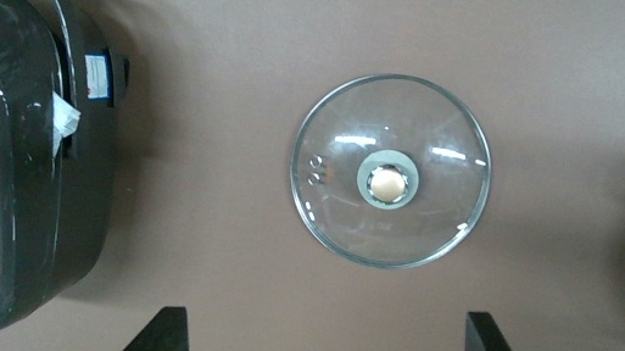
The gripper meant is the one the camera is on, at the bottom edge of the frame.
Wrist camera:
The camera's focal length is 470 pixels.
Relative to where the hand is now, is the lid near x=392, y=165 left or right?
right
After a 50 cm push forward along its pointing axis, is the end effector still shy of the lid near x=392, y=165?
No.
